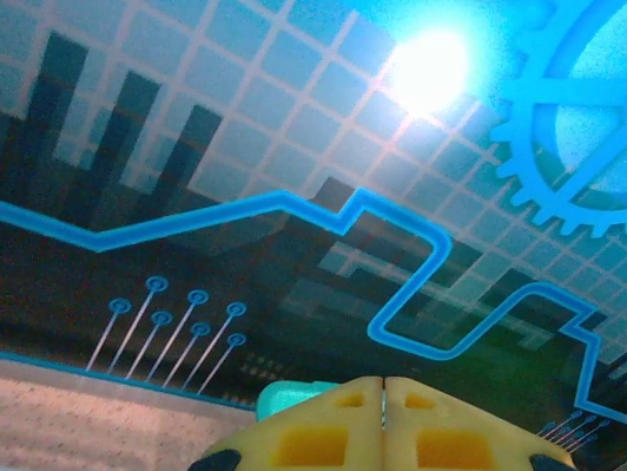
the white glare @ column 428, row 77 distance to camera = 32.3 cm
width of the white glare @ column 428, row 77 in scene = 5.4 cm
